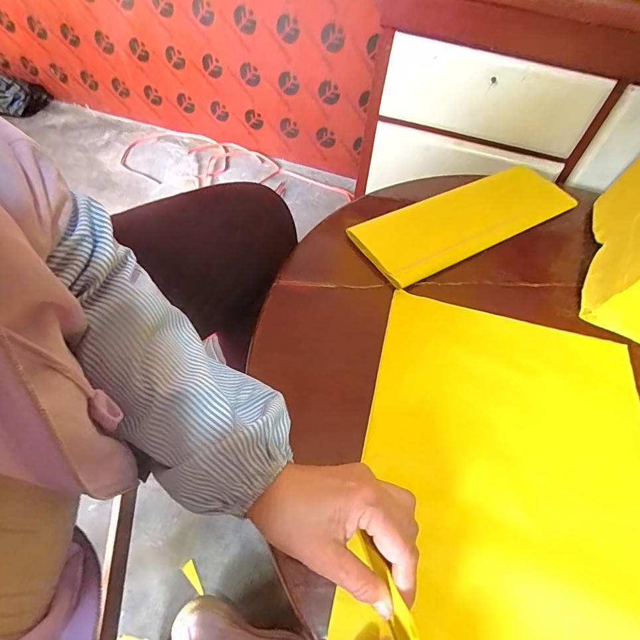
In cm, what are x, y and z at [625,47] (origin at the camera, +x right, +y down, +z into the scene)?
(41.2, -36.8, 51.9)

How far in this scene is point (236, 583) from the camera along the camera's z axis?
710mm

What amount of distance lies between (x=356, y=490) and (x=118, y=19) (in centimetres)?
162.8

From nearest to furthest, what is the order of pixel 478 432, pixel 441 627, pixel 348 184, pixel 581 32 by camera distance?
pixel 441 627 < pixel 478 432 < pixel 581 32 < pixel 348 184

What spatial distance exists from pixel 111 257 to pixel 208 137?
55.86 inches

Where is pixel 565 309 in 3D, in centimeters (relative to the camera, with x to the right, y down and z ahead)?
(30.4, -1.4, 47.7)

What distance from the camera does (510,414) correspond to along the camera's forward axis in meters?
0.388

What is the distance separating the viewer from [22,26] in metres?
1.391

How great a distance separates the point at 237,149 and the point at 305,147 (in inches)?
11.28

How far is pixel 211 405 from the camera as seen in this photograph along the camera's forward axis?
0.289 m

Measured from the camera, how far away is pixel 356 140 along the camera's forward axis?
1.302m

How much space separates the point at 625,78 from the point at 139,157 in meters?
1.500

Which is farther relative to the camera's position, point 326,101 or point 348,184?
point 348,184

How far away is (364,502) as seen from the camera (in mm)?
264

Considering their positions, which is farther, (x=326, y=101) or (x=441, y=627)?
(x=326, y=101)

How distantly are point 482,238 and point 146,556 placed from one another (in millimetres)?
804

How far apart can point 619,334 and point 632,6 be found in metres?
0.407

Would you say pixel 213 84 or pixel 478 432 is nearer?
pixel 478 432

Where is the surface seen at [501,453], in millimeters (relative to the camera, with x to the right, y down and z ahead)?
(173, 127, 366)

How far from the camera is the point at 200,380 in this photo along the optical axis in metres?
0.296

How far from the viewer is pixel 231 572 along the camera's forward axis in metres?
0.720

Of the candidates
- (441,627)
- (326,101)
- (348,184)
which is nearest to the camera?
(441,627)

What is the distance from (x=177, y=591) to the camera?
2.295 ft
